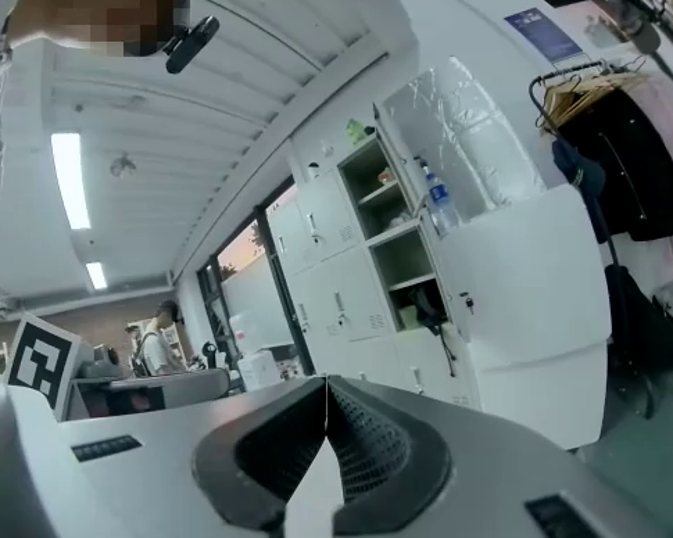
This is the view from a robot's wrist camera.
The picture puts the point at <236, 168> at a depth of 2.090 m.
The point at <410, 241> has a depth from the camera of 1.230 m.
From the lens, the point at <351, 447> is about 0.078 m away.
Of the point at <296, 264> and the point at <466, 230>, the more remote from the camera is the point at <296, 264>.
